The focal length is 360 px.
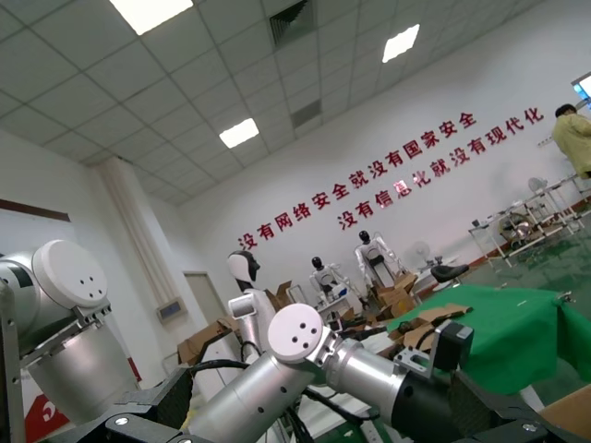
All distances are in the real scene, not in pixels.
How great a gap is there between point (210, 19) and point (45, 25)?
1.299 m

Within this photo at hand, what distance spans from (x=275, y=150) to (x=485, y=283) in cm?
404.5

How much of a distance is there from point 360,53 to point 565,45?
146.45 inches

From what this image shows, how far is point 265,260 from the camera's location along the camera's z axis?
6.347 meters

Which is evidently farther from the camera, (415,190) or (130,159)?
(415,190)

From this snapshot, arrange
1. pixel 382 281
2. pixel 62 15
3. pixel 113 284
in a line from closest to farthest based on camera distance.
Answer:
pixel 62 15, pixel 113 284, pixel 382 281

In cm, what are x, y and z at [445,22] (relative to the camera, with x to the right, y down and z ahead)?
(213.3, -290.3, 516.2)

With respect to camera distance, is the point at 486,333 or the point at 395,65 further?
the point at 395,65

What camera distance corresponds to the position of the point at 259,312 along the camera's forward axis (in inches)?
69.19

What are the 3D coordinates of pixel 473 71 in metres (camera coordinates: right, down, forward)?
(2.990, -2.594, 6.102)

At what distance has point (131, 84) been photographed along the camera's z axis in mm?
3588

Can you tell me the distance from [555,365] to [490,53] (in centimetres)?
631.9

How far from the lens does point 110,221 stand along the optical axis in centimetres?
435.1

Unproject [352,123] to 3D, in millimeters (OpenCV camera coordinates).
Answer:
(969, -1783, 6405)

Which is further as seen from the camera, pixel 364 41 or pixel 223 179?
pixel 223 179

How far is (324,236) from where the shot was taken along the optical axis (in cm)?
621.9

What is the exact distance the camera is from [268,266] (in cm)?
632.4

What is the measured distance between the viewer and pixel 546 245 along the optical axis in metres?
4.959

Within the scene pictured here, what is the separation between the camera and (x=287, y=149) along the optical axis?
6.578m

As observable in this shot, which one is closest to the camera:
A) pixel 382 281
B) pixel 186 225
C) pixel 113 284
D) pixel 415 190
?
pixel 113 284

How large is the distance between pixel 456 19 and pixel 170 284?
5397 mm

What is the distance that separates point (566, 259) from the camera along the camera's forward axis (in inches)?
156.99

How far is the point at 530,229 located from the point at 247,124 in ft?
14.499
